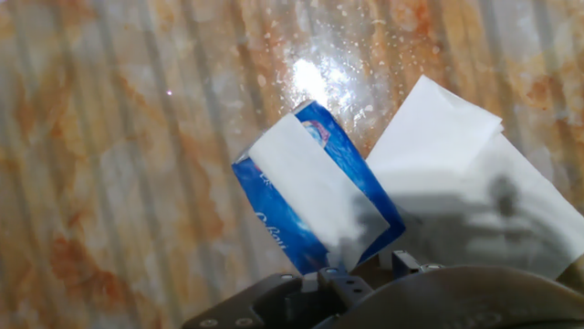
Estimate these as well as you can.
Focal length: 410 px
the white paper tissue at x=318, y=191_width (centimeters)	5.4
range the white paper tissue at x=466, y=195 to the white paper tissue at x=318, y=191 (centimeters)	14.5
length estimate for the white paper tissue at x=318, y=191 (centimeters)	13.0
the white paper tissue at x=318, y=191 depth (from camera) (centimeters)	35.3
